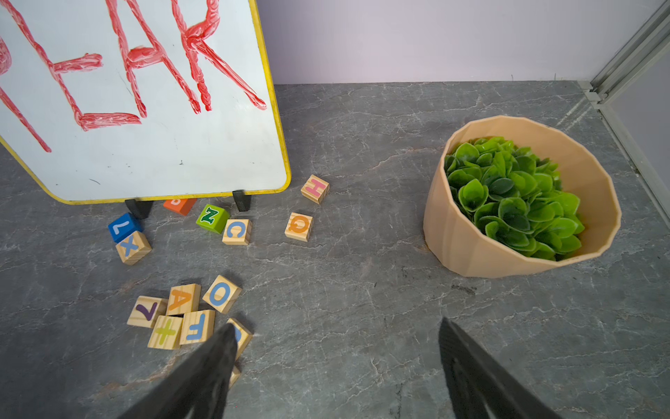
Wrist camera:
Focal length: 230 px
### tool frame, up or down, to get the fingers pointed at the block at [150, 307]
down

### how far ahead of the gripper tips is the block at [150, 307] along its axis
about 5.1 inches

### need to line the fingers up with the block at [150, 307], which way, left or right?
left

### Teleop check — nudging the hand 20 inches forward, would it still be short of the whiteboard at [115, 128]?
no

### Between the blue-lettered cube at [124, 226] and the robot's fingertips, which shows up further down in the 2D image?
the robot's fingertips

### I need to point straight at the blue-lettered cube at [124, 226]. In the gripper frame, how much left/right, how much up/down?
11.5 inches left / 3.2 inches down

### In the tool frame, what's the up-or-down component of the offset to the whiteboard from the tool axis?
1.5 inches up

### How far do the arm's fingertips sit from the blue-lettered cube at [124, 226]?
about 14.5 inches

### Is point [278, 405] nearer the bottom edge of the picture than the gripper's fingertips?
yes

